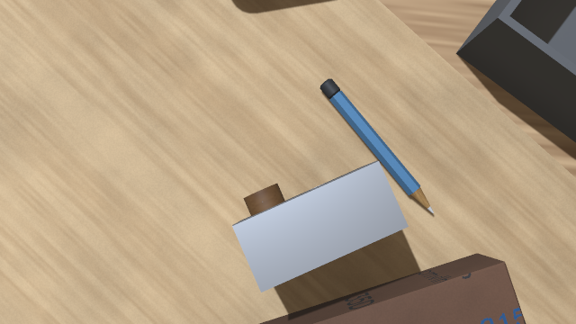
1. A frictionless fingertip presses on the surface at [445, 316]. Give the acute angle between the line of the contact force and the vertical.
0°.
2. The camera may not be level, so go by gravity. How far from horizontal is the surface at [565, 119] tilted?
90°.
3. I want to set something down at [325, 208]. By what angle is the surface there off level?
0°.
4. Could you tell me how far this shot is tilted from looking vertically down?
3°.
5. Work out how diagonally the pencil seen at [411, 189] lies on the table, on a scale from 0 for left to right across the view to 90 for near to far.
51°.
